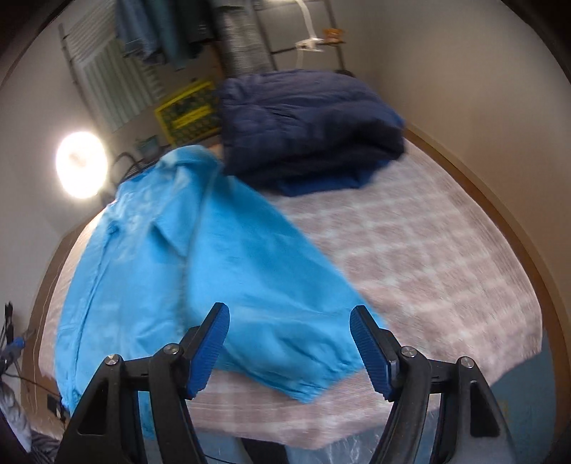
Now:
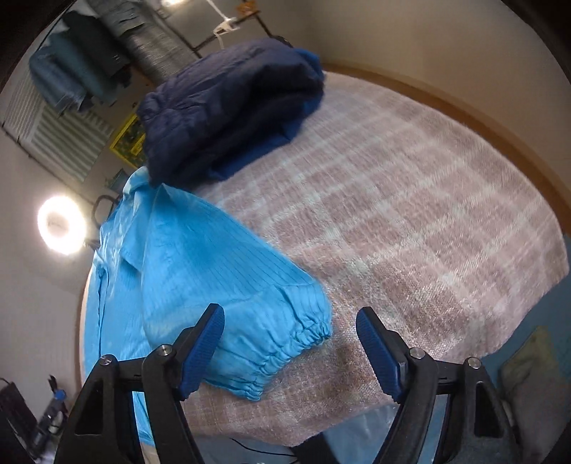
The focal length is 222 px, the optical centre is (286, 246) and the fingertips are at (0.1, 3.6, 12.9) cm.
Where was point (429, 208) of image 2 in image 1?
[460, 282]
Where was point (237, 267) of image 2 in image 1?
[303, 283]
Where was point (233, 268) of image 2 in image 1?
[300, 282]
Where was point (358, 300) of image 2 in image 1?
[402, 335]
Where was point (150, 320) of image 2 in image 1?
[193, 304]
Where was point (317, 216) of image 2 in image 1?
[381, 262]
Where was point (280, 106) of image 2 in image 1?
[366, 156]
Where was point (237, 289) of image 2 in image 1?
[301, 301]
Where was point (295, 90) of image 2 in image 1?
[384, 148]
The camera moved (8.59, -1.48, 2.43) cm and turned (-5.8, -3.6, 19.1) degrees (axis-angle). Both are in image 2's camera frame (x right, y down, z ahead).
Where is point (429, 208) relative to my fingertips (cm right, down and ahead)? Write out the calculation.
In image 1: (460, 282)
Lens distortion: too large to triangulate
Depth ~ 14.4 cm
Right of the camera ~ 11.1 cm
Down from the camera ~ -2.9 cm
From the fingertips = (right, down, depth) - fingertips = (11.1, -2.9, 14.4) - (0.1, 3.6, 12.9) = (11.0, -6.5, 1.5) cm
Between the fingers? no
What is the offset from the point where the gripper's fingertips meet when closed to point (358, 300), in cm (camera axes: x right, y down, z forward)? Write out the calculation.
In image 1: (402, 335)
Lens distortion: too large to triangulate
Depth ~ 14.4 cm
Right of the camera ~ 5.0 cm
Down from the camera ~ 3.7 cm
From the fingertips = (right, down, depth) - fingertips = (5.0, 3.7, 14.4) - (0.1, 3.6, 12.9) = (4.9, 0.1, 1.5) cm
Between the fingers? maybe
